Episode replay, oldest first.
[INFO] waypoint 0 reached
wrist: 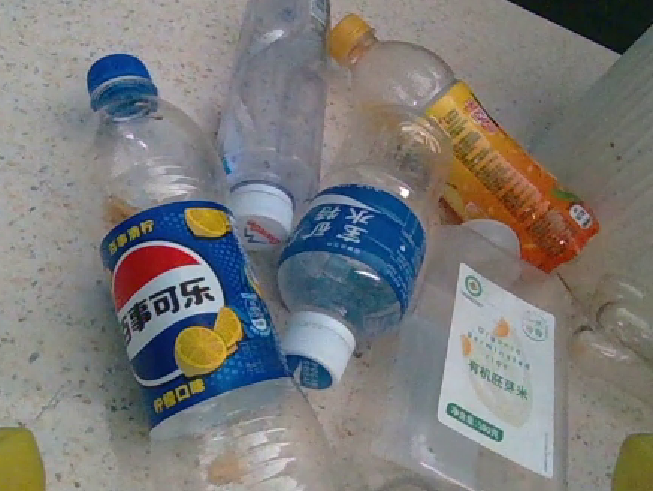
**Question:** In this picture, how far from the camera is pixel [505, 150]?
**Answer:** 13.8 inches

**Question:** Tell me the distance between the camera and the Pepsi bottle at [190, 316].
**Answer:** 8.0 inches

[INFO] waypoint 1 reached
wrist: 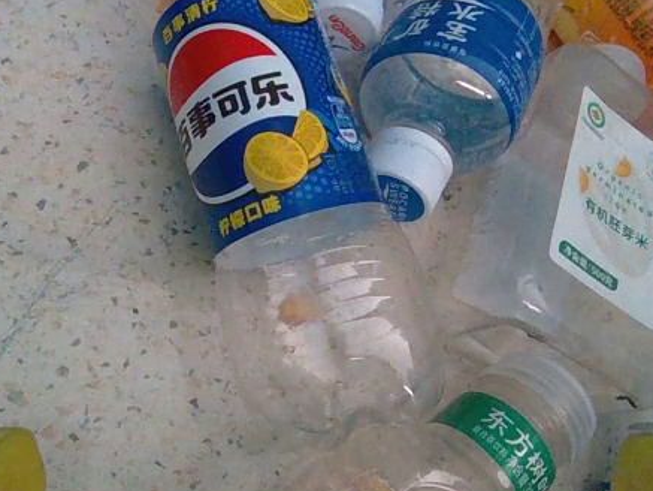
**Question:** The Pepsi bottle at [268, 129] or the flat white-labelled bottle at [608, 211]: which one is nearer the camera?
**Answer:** The Pepsi bottle

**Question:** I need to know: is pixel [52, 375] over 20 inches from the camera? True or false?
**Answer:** False

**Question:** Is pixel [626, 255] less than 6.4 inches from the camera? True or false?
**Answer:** False

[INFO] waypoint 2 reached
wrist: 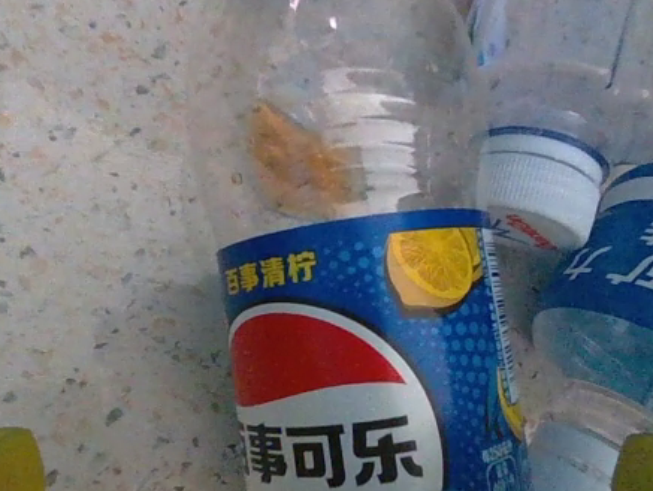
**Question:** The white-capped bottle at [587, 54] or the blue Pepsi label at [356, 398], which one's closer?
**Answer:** The blue Pepsi label

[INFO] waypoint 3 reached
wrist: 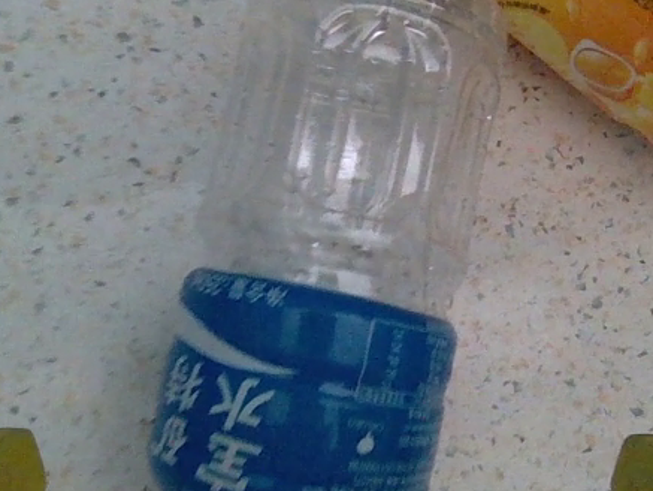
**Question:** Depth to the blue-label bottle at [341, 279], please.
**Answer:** 4.3 inches

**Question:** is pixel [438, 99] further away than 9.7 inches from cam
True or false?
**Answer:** False

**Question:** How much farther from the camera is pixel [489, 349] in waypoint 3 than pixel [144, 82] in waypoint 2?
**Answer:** 1.0 inches

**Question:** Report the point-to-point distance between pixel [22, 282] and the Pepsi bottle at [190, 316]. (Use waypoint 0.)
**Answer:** 3.5 inches

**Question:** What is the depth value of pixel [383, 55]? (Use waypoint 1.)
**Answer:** 8.4 inches

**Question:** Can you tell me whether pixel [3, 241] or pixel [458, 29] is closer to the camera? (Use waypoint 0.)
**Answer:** Pixel [3, 241]

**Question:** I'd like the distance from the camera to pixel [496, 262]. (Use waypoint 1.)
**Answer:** 8.2 inches

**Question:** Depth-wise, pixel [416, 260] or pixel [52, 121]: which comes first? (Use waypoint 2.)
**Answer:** Pixel [416, 260]

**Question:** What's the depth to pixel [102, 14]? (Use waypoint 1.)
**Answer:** 8.4 inches

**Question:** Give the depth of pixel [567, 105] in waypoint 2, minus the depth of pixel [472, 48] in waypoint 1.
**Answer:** -2.6 inches

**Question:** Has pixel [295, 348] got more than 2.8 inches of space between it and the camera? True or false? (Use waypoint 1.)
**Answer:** True

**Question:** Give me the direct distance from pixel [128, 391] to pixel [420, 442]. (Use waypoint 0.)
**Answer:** 4.8 inches

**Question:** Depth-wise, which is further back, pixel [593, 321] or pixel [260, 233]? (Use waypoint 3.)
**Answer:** Pixel [593, 321]

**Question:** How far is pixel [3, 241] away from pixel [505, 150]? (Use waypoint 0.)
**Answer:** 10.8 inches

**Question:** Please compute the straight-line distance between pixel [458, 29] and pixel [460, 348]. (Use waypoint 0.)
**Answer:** 14.3 inches

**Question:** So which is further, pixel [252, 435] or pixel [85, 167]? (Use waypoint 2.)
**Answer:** Pixel [85, 167]

